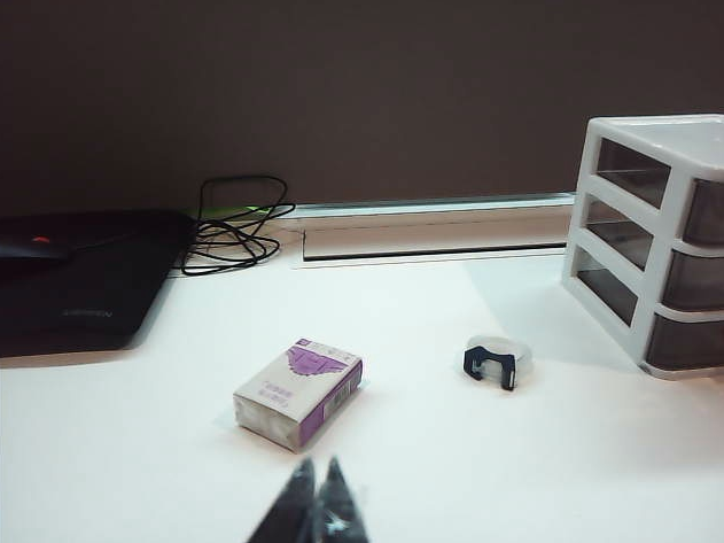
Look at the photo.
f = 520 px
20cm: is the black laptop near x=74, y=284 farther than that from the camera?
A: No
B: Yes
B
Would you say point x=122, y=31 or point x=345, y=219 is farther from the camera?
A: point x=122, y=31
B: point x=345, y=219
B
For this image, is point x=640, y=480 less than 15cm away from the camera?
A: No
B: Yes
A
